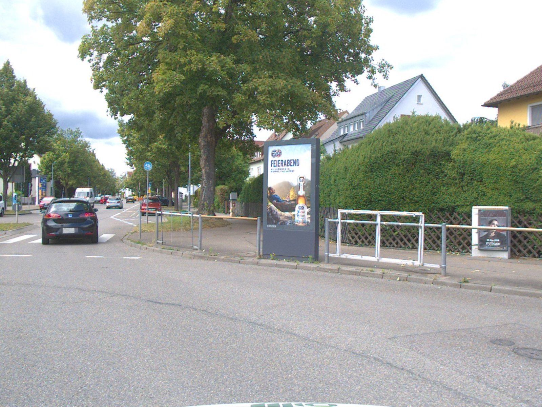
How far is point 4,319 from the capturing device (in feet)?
23.1

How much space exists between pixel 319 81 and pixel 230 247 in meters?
11.7

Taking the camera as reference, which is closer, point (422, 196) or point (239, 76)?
point (422, 196)

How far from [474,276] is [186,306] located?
5148 mm

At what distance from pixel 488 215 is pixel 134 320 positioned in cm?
910

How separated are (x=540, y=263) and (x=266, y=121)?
10814mm

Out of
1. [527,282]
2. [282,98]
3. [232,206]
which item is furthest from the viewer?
[232,206]

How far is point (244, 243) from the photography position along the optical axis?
51.2 ft

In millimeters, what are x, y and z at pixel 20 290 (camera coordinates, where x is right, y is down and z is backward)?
(-4113, 1363, -8944)

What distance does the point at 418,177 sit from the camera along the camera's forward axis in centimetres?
1372

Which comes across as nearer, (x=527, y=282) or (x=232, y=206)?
(x=527, y=282)

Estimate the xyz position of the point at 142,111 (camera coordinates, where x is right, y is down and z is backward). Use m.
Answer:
(-6.12, -4.18, -26.01)

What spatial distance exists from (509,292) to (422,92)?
148 feet

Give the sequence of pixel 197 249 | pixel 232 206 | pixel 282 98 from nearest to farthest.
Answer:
1. pixel 197 249
2. pixel 282 98
3. pixel 232 206

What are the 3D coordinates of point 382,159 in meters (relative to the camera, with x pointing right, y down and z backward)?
(2.89, -1.08, -14.14)

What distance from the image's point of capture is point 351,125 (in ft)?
183

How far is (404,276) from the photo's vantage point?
10055 mm

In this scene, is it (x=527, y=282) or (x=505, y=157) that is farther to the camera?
(x=505, y=157)

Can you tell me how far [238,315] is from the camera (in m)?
7.21

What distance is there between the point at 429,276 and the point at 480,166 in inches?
171

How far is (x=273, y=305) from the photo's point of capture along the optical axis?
770cm

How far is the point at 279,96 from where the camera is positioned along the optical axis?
20.8m

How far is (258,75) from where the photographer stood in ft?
66.4
